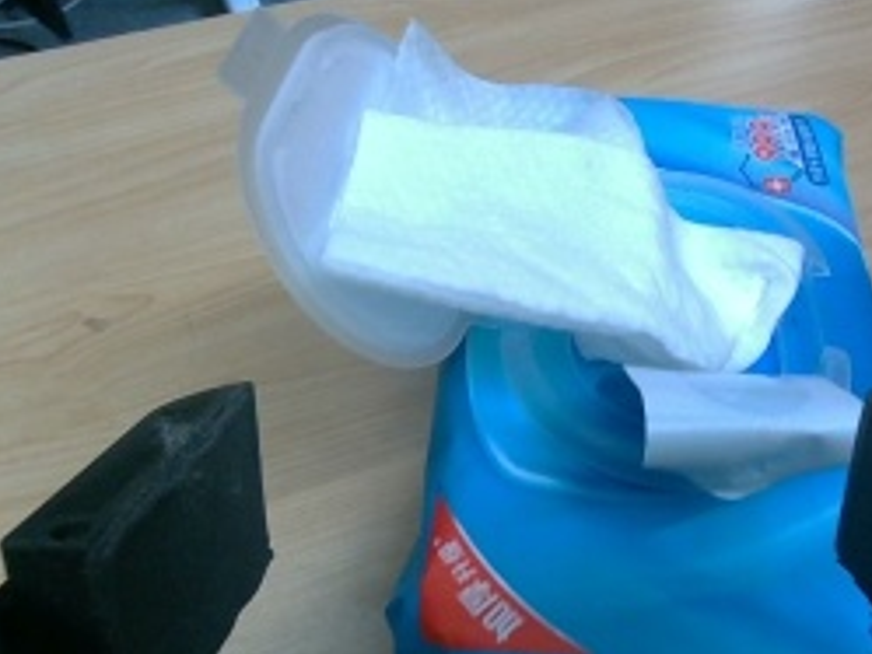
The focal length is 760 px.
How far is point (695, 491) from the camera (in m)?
0.147
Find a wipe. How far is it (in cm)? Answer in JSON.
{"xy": [506, 222], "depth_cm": 14.9}
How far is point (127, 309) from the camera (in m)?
0.274
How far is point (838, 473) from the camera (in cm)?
15.1
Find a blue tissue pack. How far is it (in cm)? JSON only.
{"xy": [649, 648], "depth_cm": 13.1}
